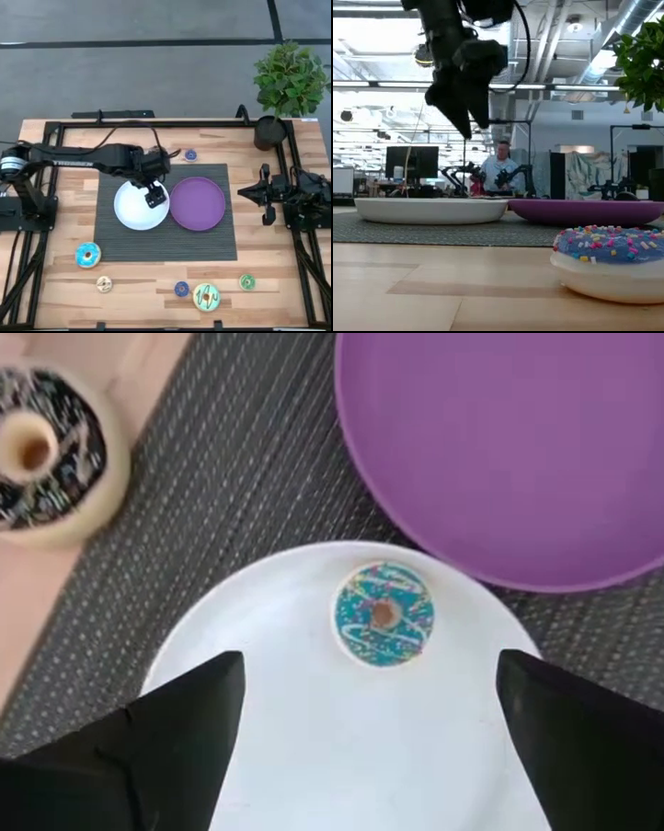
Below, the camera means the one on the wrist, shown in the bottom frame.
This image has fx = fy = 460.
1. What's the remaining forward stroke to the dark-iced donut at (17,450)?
Approx. 11.5 centimeters.
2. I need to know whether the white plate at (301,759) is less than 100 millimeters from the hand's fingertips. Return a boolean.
False
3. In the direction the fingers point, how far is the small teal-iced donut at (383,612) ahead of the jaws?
Approx. 9.7 centimeters.
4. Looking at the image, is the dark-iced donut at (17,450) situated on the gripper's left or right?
Left.
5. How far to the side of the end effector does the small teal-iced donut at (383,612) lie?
Right: 1.2 centimeters.
